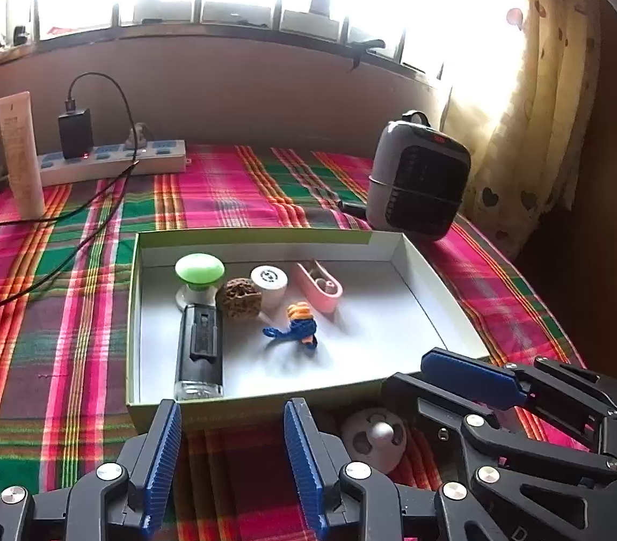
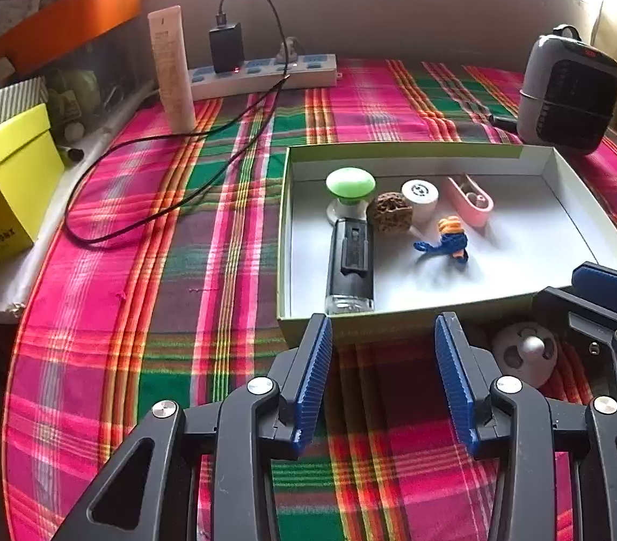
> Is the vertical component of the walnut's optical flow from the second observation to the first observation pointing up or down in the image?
Down.
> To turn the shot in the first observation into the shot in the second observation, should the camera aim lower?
Yes.
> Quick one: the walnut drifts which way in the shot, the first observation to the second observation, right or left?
Right.
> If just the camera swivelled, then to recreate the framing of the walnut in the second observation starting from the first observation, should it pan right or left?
Left.
